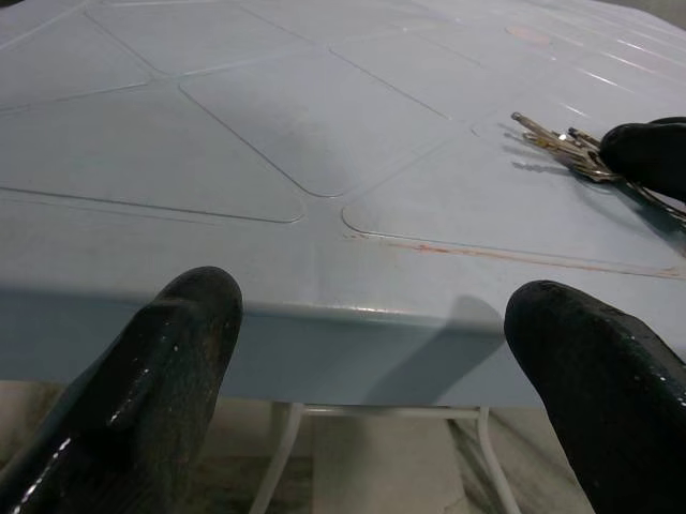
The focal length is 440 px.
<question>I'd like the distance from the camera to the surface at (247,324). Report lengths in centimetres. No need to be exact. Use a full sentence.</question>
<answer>Along the camera's viewing axis, the surface at (247,324) is 11 cm out.</answer>
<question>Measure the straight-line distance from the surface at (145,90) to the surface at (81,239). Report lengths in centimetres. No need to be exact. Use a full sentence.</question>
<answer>The estimated distance from the surface at (81,239) to the surface at (145,90) is 11 cm.</answer>
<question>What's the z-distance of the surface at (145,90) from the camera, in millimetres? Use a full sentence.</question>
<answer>Relative to the camera, the surface at (145,90) sits at a depth of 192 mm.</answer>
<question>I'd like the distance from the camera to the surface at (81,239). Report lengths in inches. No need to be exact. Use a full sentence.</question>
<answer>The estimated depth of the surface at (81,239) from the camera is 5 in.</answer>
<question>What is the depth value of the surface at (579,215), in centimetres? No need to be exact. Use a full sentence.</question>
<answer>The surface at (579,215) sits 18 cm from the camera.</answer>
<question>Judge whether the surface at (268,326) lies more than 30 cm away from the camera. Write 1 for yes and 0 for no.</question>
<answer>0</answer>
